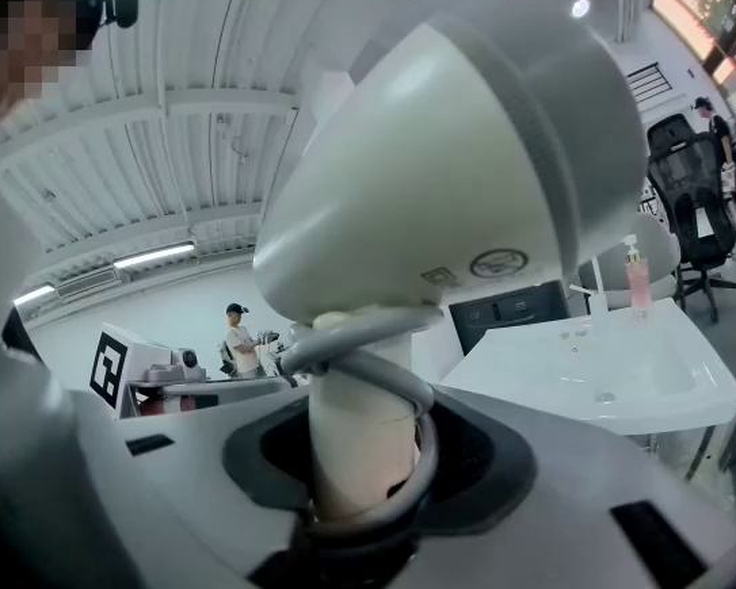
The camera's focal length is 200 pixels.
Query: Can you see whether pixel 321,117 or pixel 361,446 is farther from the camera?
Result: Pixel 321,117, I'd say.
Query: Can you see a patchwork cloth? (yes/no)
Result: no
